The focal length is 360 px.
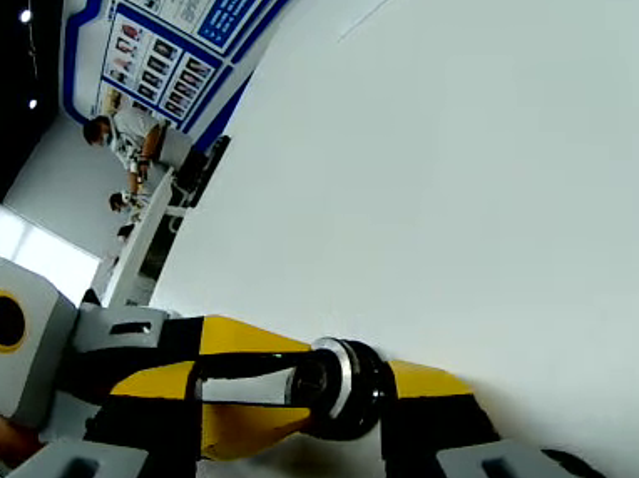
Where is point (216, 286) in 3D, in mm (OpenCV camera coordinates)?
(-101, 49, 338)

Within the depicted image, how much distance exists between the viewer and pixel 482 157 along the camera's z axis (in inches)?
5.51

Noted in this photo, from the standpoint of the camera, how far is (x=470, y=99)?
15.9 cm

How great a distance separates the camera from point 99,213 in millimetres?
3870

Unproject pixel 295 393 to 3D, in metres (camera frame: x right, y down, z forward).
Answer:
(-0.009, 0.066, 0.139)

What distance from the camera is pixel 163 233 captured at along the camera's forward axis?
2065 mm

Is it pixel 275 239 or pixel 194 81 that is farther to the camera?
pixel 194 81

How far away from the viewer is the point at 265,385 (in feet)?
0.642

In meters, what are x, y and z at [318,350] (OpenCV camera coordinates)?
(0.000, 0.045, 0.138)

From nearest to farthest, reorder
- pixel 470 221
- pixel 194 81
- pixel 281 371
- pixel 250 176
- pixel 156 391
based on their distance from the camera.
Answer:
pixel 156 391 < pixel 470 221 < pixel 281 371 < pixel 250 176 < pixel 194 81

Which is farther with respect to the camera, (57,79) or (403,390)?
(57,79)

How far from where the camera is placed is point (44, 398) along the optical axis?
0.114 meters

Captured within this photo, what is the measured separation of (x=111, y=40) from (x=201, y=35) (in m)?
1.007

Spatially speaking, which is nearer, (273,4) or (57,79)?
(273,4)

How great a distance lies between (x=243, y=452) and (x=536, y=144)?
162 mm

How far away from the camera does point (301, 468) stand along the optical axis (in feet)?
0.457

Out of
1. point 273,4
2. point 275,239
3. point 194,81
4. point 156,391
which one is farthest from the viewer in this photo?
point 194,81

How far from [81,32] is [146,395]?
372.6cm

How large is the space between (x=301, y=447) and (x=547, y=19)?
243 mm

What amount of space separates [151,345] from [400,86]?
0.217m

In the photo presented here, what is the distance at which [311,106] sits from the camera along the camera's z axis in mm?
347

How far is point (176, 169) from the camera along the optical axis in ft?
7.026

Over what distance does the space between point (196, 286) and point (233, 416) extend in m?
0.298
